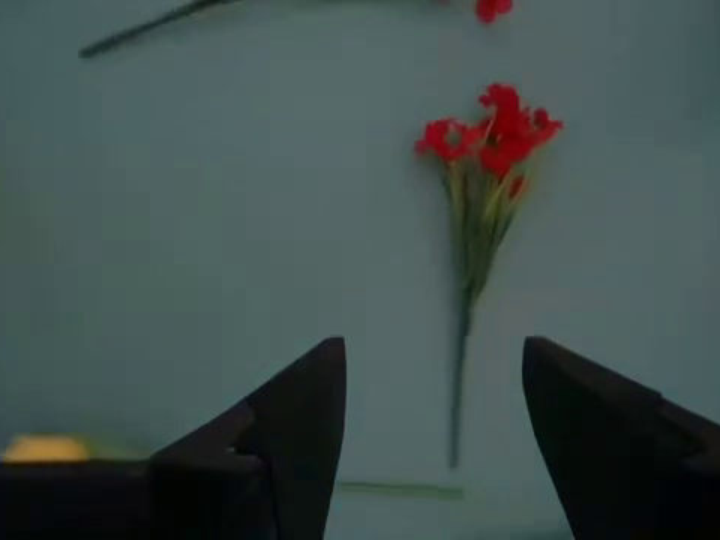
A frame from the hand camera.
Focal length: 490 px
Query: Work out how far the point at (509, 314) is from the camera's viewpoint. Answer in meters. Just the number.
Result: 0.419
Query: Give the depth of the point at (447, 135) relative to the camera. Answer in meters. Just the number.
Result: 0.395
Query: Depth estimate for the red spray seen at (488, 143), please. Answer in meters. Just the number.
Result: 0.408
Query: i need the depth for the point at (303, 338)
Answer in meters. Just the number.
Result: 0.377
